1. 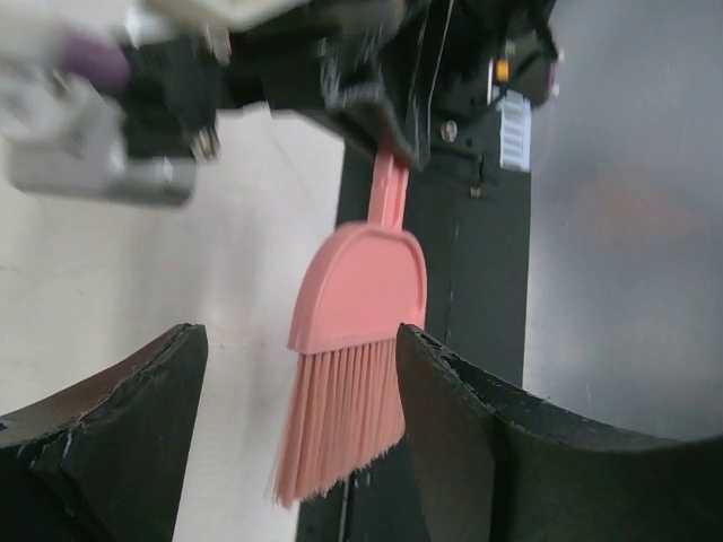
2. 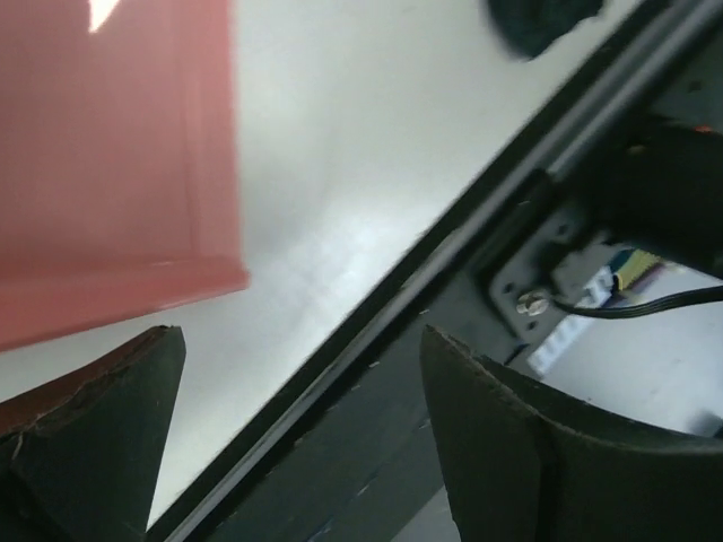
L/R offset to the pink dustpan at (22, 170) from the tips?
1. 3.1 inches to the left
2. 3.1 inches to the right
1
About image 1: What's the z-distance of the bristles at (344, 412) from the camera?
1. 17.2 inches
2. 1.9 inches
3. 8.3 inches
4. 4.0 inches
3
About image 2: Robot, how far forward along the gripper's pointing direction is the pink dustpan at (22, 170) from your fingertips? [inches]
1.0 inches
